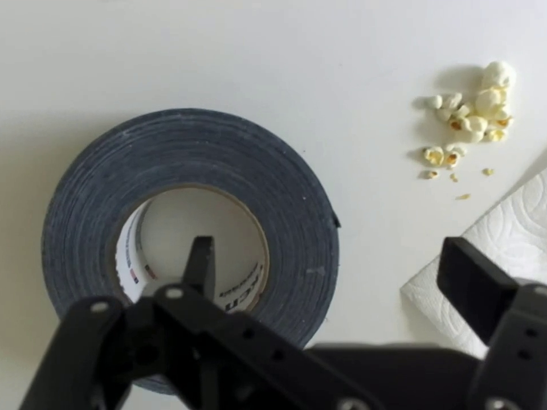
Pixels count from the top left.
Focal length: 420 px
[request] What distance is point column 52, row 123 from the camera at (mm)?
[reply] 241 millimetres
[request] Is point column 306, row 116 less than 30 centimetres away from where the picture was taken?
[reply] Yes
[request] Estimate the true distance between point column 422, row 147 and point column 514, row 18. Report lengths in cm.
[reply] 8.4 centimetres
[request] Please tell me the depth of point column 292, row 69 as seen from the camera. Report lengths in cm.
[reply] 24.1 centimetres
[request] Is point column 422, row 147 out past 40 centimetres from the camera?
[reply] No
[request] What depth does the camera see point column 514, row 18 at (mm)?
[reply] 242 millimetres
